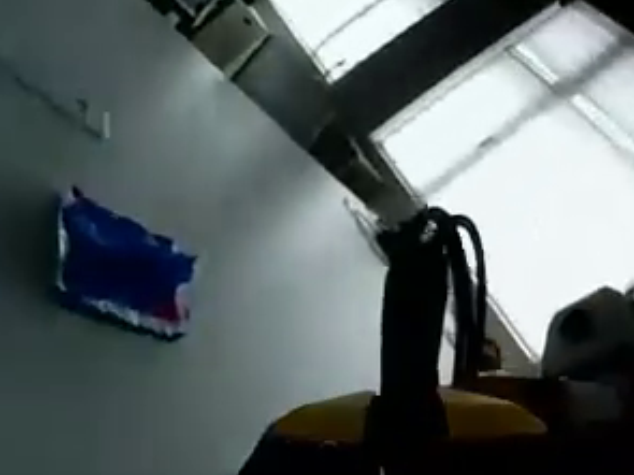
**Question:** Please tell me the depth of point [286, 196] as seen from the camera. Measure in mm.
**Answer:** About 917 millimeters

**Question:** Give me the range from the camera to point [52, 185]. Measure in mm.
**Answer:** About 328 millimeters

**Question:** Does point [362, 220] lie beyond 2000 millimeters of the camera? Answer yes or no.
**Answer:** No

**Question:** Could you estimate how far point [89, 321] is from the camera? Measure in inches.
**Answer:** About 11.3 inches

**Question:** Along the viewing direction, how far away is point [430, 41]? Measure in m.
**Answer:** About 2.934 meters

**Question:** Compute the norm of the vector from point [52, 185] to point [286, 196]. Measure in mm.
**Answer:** About 612 millimeters

